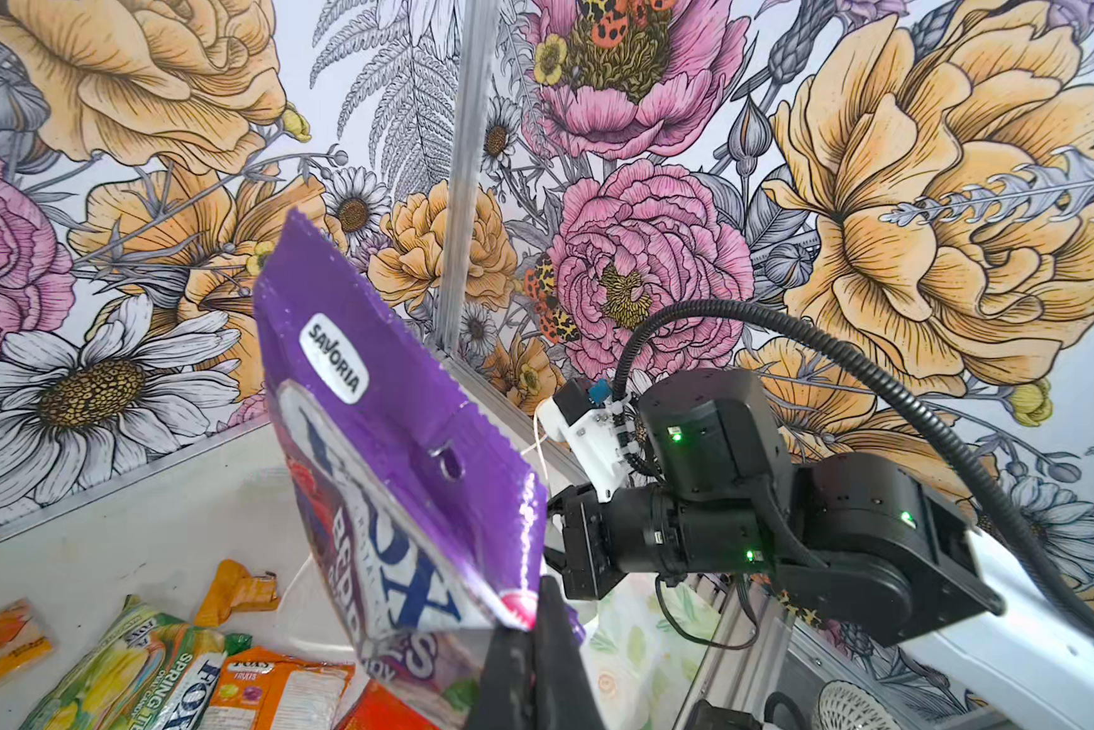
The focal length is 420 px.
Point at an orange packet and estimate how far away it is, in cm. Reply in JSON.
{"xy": [270, 711], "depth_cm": 42.6}
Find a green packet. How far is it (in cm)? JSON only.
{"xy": [128, 703], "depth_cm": 41.0}
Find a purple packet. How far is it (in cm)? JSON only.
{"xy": [413, 564], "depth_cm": 8.7}
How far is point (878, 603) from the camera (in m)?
0.209
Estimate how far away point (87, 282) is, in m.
0.480
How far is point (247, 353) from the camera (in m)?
0.667
